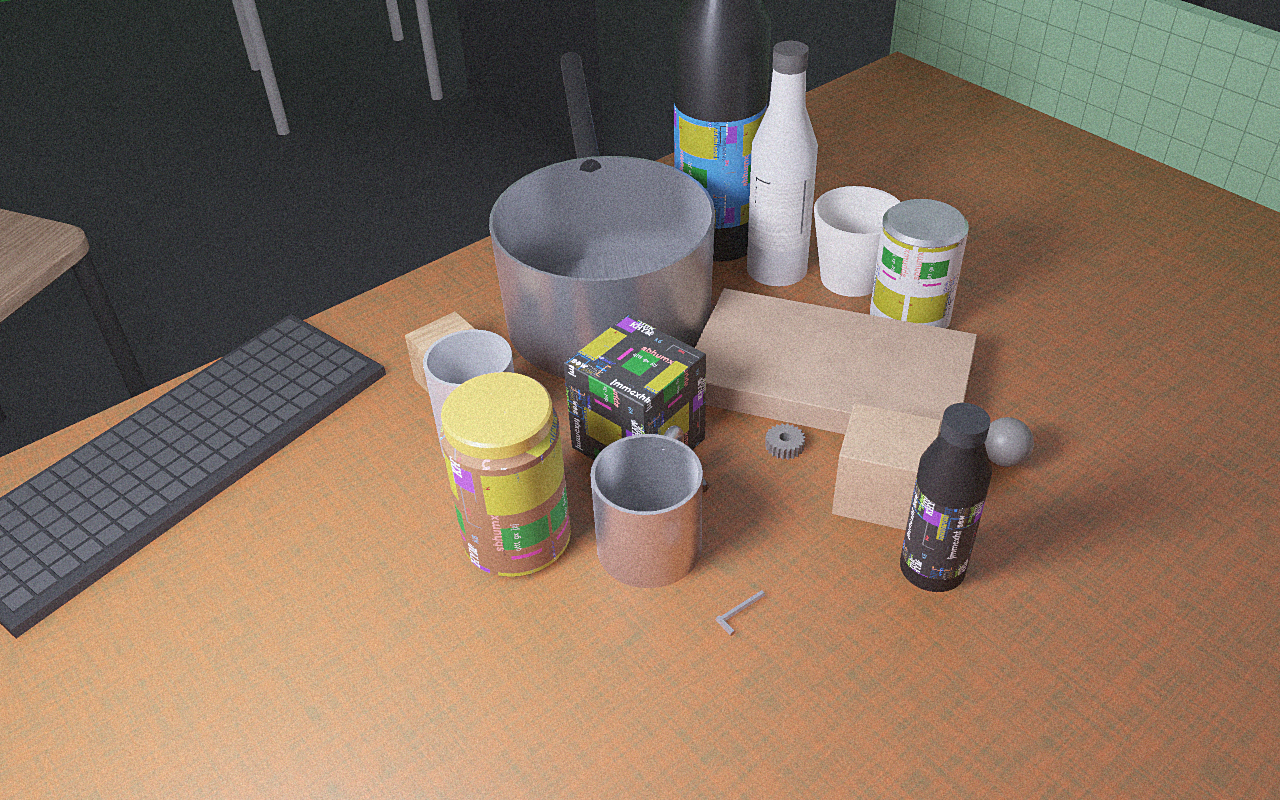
Prompt: Compare the depth of the box at x=881, y=464 and the pot at x=599, y=240. Which is farther?
Response: pot

Prompt: How far back from the lens is the bottle at x=783, y=175 in millimeters? A rough figure will do. Digits only.
Response: 1003

Prompt: For this image, determine the depth of the spot at pixel x=798, y=121. (Unit: millimeters) A rough figure will do. Digits only.
Response: 982

Prompt: In this image, which is closer: the spot at pixel x=930, y=321 or the spot at pixel x=275, y=212?
Response: spot at pixel x=930, y=321

Prompt: What's the depth of the spot at pixel x=961, y=481 in this frame in millimeters? A rough figure will do. Digits only.
Response: 733

Prompt: Where along the depth axis is the spot at pixel x=256, y=346, counting from the camera in millimeters? A rough figure will do. Digits only.
Response: 1016

Prompt: How far from the bottle at x=783, y=175 is the spot at pixel x=961, y=481 in millimeters? A rough figure will do. Digits only.
Response: 382

Prompt: From where this photo was taken, how far away is the spot at pixel x=610, y=231 in millimeters? A rough figure will do. Digits only.
Response: 1108

